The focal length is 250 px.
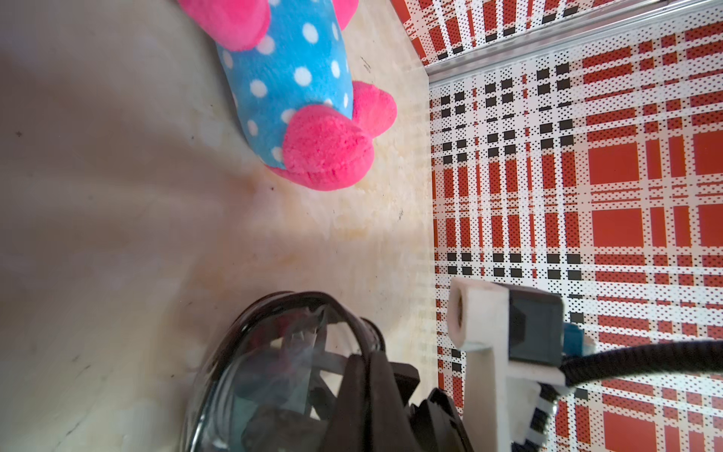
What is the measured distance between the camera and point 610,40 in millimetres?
494

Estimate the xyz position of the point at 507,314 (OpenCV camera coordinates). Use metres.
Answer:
(0.062, 0.037, 0.111)

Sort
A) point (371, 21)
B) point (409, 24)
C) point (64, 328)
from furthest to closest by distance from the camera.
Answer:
point (409, 24) > point (371, 21) > point (64, 328)

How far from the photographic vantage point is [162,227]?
0.12 meters

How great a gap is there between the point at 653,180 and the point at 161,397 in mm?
722

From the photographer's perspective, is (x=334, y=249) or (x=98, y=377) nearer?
(x=98, y=377)

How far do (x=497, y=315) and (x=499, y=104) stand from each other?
61.2cm

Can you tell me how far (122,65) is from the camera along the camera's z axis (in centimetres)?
10.8

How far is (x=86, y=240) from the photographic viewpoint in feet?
0.32

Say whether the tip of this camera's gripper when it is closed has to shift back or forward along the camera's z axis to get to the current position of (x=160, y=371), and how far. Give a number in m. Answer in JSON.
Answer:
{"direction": "forward", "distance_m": 0.021}

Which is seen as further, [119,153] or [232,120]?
[232,120]

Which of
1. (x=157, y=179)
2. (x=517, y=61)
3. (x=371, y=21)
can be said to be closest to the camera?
(x=157, y=179)

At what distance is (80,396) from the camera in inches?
3.71

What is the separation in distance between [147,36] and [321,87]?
0.08m

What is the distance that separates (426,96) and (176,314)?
0.58m

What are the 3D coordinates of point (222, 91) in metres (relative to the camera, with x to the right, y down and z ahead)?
(-0.082, -0.072, 0.147)

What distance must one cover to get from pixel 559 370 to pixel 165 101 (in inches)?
8.61

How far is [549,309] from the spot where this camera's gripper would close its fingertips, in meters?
0.08

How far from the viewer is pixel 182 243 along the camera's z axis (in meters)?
0.13

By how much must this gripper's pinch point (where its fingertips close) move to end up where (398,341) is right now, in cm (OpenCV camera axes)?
(4.8, 11.0, 27.3)

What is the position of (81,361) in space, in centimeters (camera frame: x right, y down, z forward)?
(-10.6, 4.8, 9.5)

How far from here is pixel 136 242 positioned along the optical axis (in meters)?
0.11

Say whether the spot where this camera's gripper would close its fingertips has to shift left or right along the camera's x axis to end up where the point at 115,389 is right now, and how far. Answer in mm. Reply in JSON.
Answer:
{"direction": "left", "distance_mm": 101}

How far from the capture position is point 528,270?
0.55 m

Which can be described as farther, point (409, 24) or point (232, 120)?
point (409, 24)

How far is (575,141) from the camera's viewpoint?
1.700 feet

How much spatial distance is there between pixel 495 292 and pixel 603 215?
0.56 m
